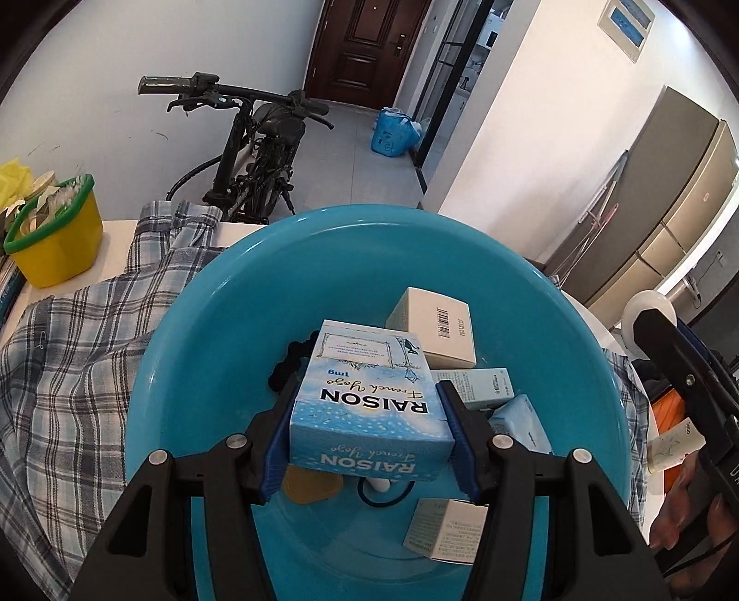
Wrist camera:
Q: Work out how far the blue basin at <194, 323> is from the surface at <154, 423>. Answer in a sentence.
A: Measured point to point, the blue basin at <194, 323> and the surface at <154, 423> are 5.4 cm apart.
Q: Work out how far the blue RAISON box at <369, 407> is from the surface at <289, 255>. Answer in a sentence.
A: Measured point to point, the blue RAISON box at <369, 407> and the surface at <289, 255> are 11.8 cm apart.
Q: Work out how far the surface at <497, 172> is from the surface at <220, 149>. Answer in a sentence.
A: Measured point to point, the surface at <497, 172> and the surface at <220, 149> are 148.6 cm apart.
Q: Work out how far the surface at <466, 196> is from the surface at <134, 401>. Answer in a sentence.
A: Measured point to point, the surface at <466, 196> and the surface at <134, 401> are 158.5 cm apart.
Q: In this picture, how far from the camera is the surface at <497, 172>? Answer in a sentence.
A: The surface at <497, 172> sits 123.9 cm from the camera.
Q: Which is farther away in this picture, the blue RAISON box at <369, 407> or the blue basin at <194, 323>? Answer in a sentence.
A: For the blue RAISON box at <369, 407> versus the blue basin at <194, 323>, the deeper object is the blue basin.
